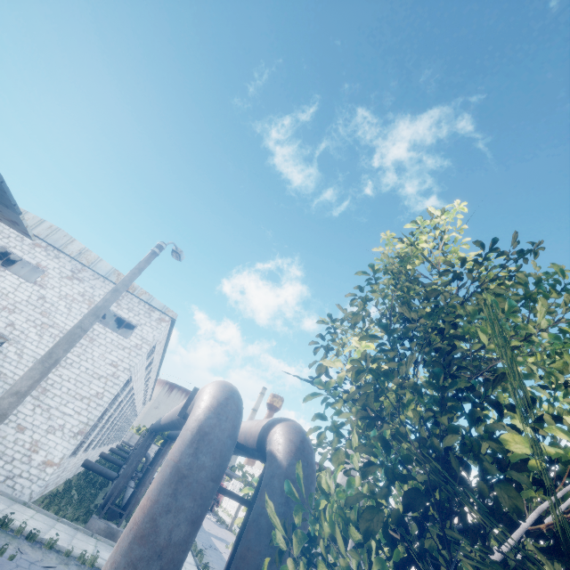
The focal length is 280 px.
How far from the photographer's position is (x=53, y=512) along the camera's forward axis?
543 inches

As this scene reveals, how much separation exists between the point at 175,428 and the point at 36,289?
16.5 m

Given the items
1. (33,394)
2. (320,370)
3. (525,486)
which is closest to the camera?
(525,486)

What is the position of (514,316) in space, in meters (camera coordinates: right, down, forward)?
(2.26, 0.31, 2.81)

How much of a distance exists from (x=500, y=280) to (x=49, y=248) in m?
23.3

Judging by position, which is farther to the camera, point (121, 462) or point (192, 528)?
point (121, 462)

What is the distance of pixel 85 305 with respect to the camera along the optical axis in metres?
17.8

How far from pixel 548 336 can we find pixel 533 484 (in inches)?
55.4

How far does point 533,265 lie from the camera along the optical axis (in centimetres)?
396

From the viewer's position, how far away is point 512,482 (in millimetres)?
1733

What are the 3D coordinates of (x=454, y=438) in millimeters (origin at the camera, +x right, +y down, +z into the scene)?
(944, 854, 1585)

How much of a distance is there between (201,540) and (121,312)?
797 inches

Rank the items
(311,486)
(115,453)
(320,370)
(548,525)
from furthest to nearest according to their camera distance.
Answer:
(115,453) → (320,370) → (311,486) → (548,525)

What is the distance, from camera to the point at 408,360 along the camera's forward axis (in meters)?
1.78

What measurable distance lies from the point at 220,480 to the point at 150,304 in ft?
60.9

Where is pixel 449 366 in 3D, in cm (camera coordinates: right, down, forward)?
(122, 61, 212)

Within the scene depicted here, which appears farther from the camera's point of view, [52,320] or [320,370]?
[52,320]

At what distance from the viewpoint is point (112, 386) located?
16.7 m

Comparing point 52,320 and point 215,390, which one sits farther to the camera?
point 52,320

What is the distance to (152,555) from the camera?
7.29 feet

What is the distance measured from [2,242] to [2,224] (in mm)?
1307

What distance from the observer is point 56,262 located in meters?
18.2

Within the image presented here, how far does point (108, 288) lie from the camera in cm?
1884
